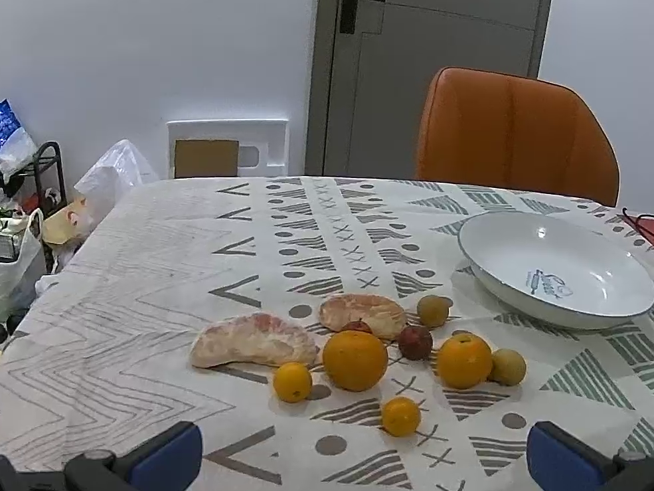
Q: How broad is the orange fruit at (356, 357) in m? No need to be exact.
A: Approx. 0.04 meters.
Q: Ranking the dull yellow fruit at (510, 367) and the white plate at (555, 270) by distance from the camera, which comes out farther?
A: The white plate.
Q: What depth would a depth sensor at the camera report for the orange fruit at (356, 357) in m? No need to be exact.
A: Approx. 0.32 meters.
